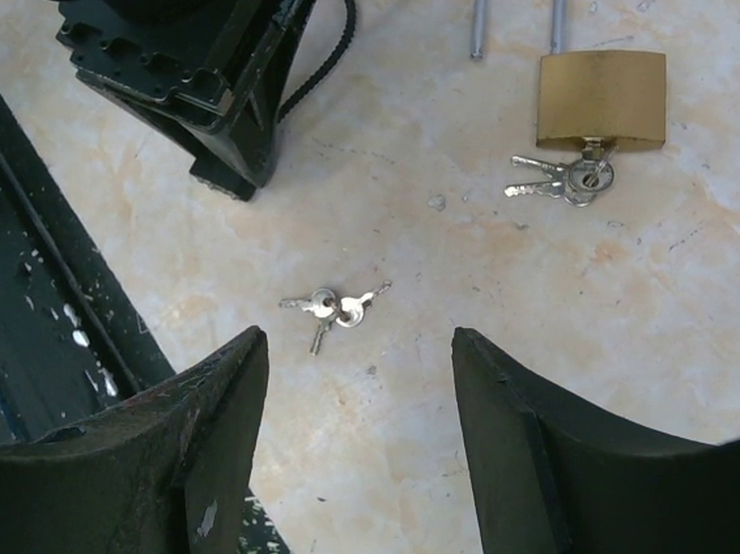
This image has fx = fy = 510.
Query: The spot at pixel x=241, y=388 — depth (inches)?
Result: 4.5
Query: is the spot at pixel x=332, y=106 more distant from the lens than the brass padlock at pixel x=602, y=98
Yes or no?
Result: Yes.
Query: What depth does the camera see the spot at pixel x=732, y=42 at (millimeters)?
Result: 240
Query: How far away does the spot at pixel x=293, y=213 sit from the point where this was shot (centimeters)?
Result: 27.5
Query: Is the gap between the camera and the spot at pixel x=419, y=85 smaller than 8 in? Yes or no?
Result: No.
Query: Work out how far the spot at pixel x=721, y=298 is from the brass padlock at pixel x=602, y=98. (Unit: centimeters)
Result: 10.5
